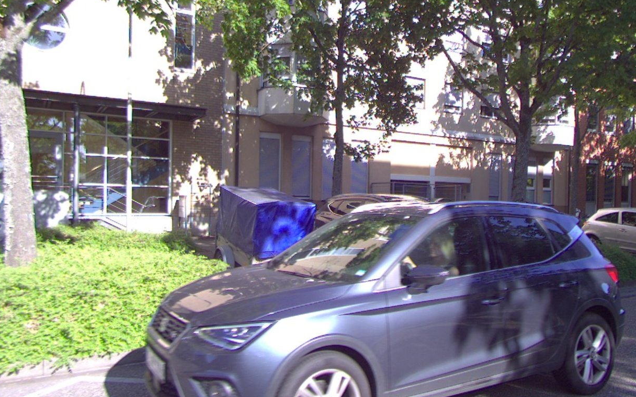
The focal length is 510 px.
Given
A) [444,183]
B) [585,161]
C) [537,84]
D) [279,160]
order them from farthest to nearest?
[585,161], [444,183], [279,160], [537,84]

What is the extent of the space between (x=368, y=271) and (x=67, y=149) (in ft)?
49.3

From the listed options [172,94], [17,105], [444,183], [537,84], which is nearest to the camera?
[17,105]

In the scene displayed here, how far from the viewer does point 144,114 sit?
56.7ft

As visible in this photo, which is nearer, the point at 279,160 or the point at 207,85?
the point at 207,85

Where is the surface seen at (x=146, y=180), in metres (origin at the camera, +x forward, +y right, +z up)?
(17.30, -5.78, 0.58)

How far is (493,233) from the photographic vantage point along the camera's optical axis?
4.29 m

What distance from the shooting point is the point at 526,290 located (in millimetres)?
3862

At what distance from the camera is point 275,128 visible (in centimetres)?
1963

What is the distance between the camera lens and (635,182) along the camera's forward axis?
3324 cm

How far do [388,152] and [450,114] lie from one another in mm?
3959

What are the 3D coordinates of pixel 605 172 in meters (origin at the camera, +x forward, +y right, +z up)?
(31.02, 17.28, 1.50)

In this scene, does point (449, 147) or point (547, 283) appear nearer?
point (547, 283)

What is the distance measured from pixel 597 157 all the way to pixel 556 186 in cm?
409

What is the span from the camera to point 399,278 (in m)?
3.43

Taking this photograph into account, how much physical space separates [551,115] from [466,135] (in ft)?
15.9

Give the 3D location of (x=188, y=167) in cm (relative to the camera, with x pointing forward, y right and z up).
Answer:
(1791, -451, 105)

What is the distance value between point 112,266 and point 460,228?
4.29 metres

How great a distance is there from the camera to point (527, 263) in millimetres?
3937

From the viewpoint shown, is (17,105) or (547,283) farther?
(17,105)

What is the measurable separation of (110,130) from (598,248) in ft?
50.9

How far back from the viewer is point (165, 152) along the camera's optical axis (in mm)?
17784

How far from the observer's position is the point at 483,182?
83.0 feet
